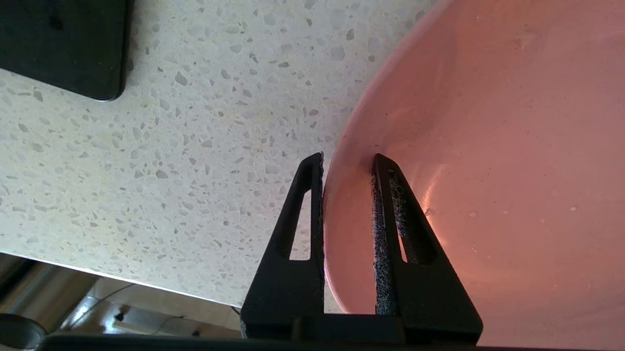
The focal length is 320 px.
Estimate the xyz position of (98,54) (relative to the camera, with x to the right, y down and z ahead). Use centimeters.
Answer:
(-7.2, -4.2, 10.5)

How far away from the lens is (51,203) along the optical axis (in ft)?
0.455

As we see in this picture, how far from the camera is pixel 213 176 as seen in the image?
0.135m

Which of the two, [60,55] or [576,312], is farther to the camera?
[576,312]

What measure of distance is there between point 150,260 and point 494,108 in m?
0.168

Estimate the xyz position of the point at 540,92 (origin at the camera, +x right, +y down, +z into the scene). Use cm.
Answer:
(8.3, -3.2, 11.7)

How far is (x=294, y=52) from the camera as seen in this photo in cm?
11.2

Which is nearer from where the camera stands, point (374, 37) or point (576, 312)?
point (374, 37)

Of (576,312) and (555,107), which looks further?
(576,312)

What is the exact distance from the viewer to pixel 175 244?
153 mm

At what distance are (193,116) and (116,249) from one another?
0.269 ft

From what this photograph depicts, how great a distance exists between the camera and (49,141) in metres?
0.125

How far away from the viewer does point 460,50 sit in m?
0.106

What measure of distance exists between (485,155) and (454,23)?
0.056 metres

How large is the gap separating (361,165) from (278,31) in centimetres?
5.7

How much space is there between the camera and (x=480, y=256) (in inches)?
6.15

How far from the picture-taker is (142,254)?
0.509ft

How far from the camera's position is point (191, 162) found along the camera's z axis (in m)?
0.132

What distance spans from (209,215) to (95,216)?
51mm

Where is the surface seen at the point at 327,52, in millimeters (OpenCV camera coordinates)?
(5, -45, 112)
